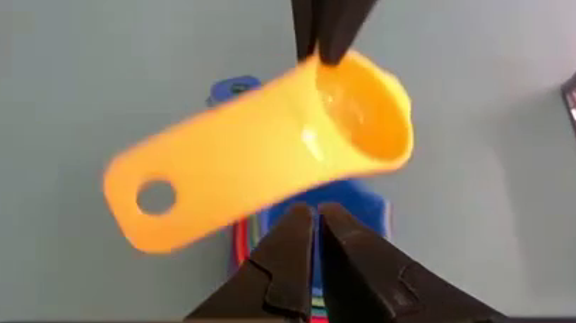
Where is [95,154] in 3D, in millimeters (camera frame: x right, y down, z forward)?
(-116, -4, 276)

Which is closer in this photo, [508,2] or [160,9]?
[160,9]

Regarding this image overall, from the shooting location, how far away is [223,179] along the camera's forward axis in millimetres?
134

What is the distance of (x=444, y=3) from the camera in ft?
1.349

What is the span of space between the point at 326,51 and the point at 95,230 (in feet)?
0.557

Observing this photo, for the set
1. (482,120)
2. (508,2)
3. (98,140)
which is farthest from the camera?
(508,2)

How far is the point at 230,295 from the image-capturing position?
65 millimetres

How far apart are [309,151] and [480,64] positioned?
11.80 inches

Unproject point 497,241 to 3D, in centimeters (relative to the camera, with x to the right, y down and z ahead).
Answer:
(14.3, 5.5, 31.7)

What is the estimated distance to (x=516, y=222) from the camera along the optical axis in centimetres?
32.8

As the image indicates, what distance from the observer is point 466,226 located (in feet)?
1.037

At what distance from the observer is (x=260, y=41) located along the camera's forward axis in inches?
13.50

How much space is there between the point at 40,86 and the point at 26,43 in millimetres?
36

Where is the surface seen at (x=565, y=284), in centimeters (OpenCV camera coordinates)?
(18.8, 8.3, 31.5)

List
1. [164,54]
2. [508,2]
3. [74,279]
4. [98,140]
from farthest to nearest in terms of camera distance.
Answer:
[508,2], [164,54], [98,140], [74,279]

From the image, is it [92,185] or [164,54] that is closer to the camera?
[92,185]

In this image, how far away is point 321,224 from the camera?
0.305 ft

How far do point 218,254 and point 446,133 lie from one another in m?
0.194

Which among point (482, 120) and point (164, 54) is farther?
point (482, 120)

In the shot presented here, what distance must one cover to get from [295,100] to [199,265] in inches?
5.87

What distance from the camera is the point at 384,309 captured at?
0.062m

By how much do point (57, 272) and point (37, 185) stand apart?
52 millimetres

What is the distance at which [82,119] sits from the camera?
283 mm
